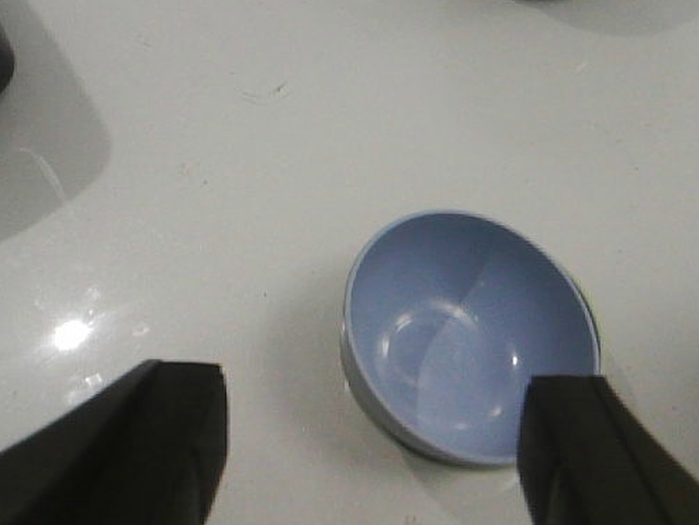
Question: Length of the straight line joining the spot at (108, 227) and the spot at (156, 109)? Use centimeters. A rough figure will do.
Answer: 10 centimeters

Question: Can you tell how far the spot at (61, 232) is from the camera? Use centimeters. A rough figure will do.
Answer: 45 centimeters

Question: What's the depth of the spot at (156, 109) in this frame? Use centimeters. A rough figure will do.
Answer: 49 centimeters

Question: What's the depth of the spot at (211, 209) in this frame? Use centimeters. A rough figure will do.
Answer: 45 centimeters

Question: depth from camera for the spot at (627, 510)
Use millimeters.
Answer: 81 millimeters

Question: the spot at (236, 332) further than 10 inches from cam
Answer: Yes

